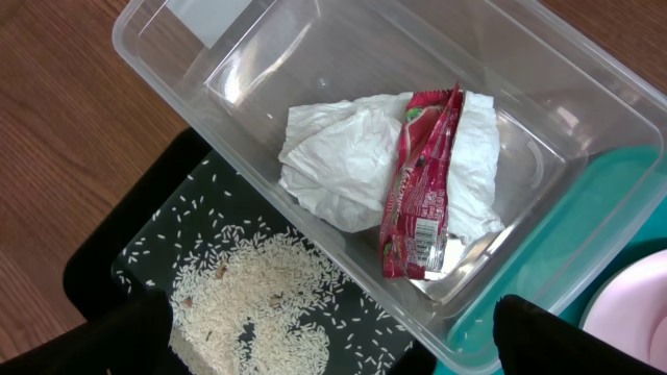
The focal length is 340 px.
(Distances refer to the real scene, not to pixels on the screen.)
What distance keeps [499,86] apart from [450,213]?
0.117 m

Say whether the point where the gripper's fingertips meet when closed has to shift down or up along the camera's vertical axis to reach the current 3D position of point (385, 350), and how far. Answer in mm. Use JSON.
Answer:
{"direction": "down", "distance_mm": 102}

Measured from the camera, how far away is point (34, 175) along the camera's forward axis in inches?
13.37

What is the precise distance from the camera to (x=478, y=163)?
262 millimetres

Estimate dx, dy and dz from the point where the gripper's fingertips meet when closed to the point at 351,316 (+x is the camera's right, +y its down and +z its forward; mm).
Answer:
(16, 75, 192)

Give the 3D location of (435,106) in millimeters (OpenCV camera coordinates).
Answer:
(68, -55, 230)

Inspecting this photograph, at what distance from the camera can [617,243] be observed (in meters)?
0.175

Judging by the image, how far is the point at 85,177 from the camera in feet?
1.090

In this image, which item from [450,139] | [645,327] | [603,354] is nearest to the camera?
[603,354]

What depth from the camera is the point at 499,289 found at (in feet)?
0.885

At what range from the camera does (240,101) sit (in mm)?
311

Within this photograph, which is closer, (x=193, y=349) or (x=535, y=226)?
(x=535, y=226)

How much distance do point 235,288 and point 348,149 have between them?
164 mm

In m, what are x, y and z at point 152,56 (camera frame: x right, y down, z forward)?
(-0.135, -0.098, 0.250)

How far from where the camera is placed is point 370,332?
0.934 ft

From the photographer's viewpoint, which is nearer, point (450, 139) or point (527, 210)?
point (450, 139)

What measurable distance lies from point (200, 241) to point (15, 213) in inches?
8.07

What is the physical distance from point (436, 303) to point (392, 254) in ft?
0.338

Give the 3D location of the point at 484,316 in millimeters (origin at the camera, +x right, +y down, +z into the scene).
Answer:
(122, 104, 274)

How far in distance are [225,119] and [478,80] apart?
22.4 centimetres

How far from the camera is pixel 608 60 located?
182mm

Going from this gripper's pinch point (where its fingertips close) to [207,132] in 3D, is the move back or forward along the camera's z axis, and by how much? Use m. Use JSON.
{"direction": "forward", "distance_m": 0.114}

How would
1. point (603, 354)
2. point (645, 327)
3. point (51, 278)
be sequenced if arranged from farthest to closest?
point (51, 278), point (645, 327), point (603, 354)

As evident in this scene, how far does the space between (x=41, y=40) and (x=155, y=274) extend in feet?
0.911

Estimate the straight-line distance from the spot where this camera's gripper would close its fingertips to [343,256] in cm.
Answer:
10.5

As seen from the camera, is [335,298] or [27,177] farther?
[27,177]

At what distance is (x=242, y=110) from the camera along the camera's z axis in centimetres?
31.0
